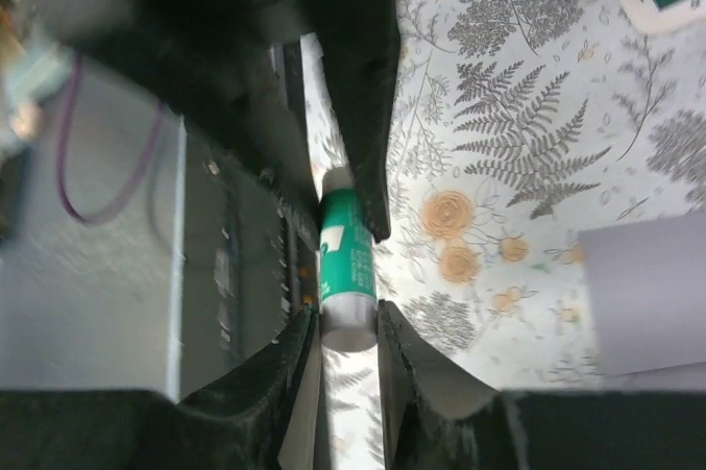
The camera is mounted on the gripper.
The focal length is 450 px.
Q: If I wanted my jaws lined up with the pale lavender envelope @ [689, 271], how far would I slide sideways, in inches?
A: Right: 8.0 in.
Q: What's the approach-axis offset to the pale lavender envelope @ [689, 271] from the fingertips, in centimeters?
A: ~8.1 cm.
